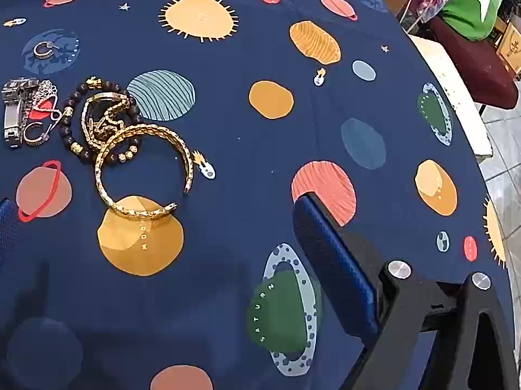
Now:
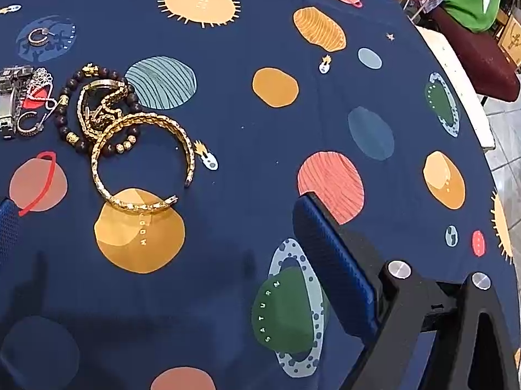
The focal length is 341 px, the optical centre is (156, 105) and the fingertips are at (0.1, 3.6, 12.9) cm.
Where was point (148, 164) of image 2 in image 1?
[149, 173]
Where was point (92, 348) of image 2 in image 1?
[94, 347]
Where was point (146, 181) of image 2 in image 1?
[147, 188]
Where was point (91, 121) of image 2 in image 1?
[95, 132]
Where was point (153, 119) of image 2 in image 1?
[153, 130]
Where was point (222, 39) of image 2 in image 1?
[220, 53]
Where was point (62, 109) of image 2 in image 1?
[66, 120]
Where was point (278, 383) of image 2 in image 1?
[276, 382]
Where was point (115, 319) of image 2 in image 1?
[118, 318]
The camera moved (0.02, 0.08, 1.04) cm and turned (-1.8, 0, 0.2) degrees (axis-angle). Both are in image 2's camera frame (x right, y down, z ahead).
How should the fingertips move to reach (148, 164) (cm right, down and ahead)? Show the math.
In image 1: (149, 173)
Lens distortion: small
Without the rotation = (149, 173) rotated by (1.8, 0, -0.2) degrees = (149, 162)
Shift in y = 162 − 164 = -2 px, too small to triangulate
Estimated depth ≈ 19.2 cm
Right of the camera = (x − centre x) × depth / focal length = (148 − 156) × 19.2 / 341 = -0.5 cm
Down from the camera = (y − centre y) × depth / focal length = (164 − 105) × 19.2 / 341 = 3.3 cm
From the fingertips = (right, down, depth) − fingertips = (-0.5, 3.3, 19.2) − (0.1, 3.6, 12.9) = (-0.6, -0.3, 6.3) cm
Would closing now pinch that exact spot? no
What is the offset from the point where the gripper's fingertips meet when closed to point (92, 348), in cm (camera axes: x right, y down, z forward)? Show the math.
In image 1: (94, 347)
Lens distortion: too large to triangulate
Estimated depth ≈ 12.9 cm
Right of the camera ≈ -3.0 cm
Down from the camera ≈ 11.5 cm
From the fingertips = (right, down, depth) − fingertips = (-3.0, 11.5, 12.9) − (0.1, 3.6, 12.9) = (-3.1, 7.9, 0.0) cm
Would closing now pinch that exact spot? no
